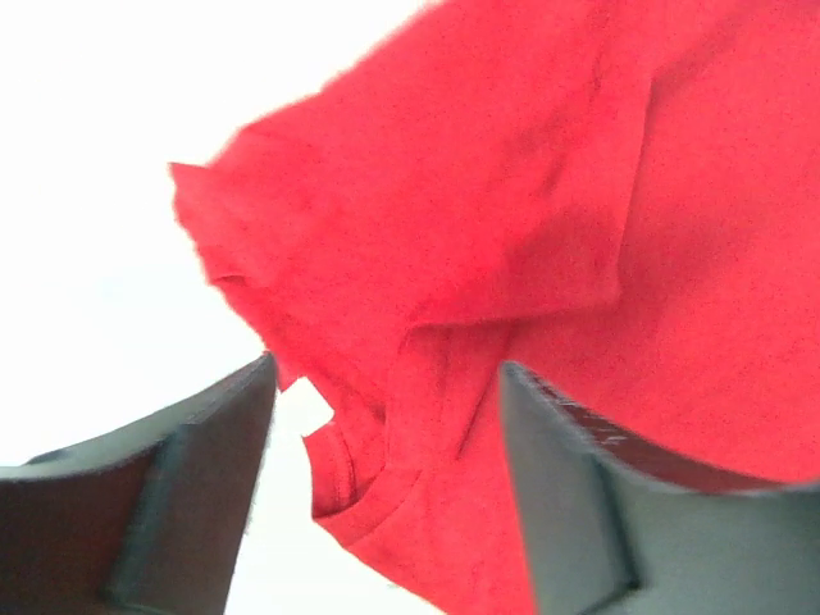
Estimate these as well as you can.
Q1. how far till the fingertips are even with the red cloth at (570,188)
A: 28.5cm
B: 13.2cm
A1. B

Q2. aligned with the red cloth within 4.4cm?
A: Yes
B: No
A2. B

